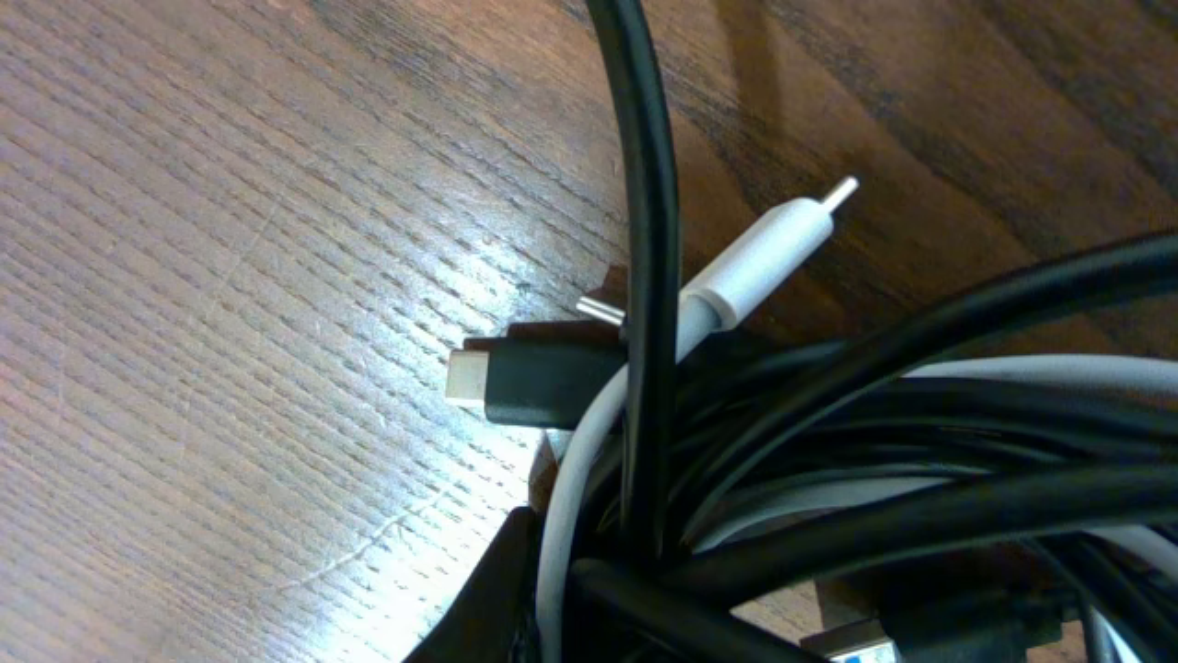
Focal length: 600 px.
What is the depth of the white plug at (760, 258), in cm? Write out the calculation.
Actual size ≈ 2.4 cm
Endpoints: (711, 305), (846, 177)
Size in pixels = √((846 - 711)² + (305 - 177)²) = 186 px
Distance from the camera = focal length × actual size / size in pixels = 600 × 2.4 / 186 = 7.7 cm
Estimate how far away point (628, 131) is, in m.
0.062
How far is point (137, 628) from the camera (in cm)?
12.4
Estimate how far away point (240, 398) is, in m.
0.100
